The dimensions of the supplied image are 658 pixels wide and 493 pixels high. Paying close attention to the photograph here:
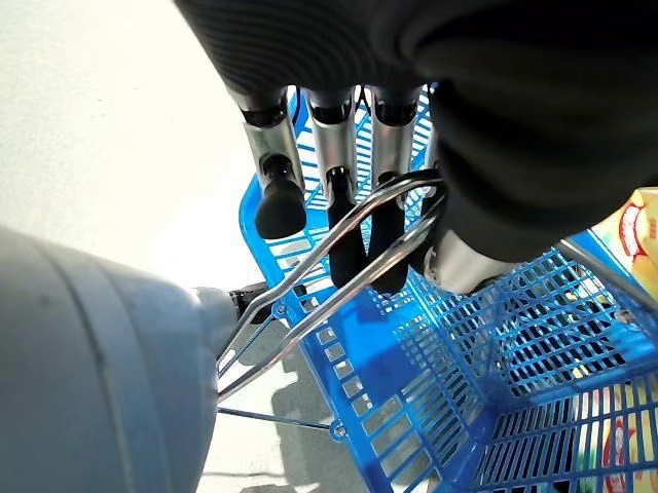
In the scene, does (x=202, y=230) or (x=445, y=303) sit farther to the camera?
(x=202, y=230)

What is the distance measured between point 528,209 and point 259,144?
91 millimetres

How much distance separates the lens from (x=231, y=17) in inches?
2.40

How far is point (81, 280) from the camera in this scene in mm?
182

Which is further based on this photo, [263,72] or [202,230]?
[202,230]

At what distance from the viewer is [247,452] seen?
62.9cm

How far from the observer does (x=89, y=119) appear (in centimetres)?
74.5

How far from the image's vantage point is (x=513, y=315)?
1.318ft

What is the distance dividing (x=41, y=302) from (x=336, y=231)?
5.84 inches

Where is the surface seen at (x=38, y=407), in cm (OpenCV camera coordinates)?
(-13.0, 6.2, 14.0)

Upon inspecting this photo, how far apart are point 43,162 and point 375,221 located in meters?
0.922

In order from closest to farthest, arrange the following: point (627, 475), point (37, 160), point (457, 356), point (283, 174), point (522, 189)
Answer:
point (522, 189) < point (283, 174) < point (627, 475) < point (457, 356) < point (37, 160)

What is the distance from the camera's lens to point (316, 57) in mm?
67

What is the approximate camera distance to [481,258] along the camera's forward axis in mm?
86

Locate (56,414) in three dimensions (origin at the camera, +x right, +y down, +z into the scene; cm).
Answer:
(-12.8, 6.8, 14.6)

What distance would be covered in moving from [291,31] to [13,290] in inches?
6.78

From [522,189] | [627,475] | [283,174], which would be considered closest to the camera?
[522,189]

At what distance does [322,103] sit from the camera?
0.114 meters

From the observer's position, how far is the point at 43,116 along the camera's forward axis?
734 mm

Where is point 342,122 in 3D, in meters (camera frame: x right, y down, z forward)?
(0.003, -0.054, 0.122)

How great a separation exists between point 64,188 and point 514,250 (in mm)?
930

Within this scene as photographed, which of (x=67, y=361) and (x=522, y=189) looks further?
(x=67, y=361)

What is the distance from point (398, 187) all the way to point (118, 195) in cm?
81.6
